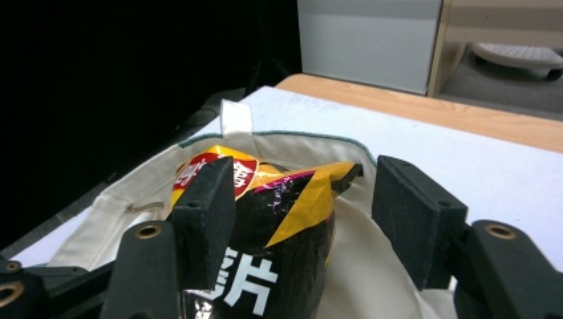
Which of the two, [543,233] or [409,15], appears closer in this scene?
[543,233]

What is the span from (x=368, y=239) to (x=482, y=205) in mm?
135

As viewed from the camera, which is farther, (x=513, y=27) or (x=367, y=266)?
(x=513, y=27)

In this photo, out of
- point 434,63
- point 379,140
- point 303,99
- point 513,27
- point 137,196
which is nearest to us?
point 137,196

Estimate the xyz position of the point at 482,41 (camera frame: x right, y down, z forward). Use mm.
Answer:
(803, -467, 1139)

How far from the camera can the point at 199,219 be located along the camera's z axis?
2.76 inches

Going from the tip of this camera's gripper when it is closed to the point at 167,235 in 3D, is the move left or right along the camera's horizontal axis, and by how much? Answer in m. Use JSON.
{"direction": "left", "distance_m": 0.034}

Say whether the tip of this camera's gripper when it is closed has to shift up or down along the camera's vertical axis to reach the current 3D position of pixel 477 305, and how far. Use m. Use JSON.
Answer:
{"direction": "down", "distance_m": 0.025}

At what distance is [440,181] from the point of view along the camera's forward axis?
286 millimetres

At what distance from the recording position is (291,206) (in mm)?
143

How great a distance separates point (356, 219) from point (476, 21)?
1.289m

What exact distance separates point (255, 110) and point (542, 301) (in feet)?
1.385

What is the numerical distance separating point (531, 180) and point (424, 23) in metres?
1.157

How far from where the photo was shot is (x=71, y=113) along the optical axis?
3.467 ft

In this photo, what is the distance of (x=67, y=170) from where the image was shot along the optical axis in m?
1.124

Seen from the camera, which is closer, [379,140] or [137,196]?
[137,196]

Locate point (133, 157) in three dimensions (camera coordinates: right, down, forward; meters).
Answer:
(-0.674, -0.008, 1.315)

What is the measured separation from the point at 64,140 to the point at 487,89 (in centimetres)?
189.8

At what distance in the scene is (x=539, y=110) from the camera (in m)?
1.245

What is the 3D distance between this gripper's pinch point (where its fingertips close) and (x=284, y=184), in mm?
40

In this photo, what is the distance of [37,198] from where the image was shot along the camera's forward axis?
1.089 m

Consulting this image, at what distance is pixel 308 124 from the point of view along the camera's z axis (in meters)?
0.400

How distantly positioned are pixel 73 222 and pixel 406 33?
4.517 ft

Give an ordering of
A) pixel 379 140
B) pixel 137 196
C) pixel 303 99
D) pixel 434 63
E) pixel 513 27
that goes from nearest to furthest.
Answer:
pixel 137 196 → pixel 379 140 → pixel 303 99 → pixel 513 27 → pixel 434 63

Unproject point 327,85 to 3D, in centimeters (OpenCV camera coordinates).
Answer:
(8.1, -12.9, 50.7)

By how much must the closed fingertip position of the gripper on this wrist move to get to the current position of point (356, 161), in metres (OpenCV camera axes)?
(0.041, -0.005, 0.078)

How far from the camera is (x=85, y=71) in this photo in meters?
1.042
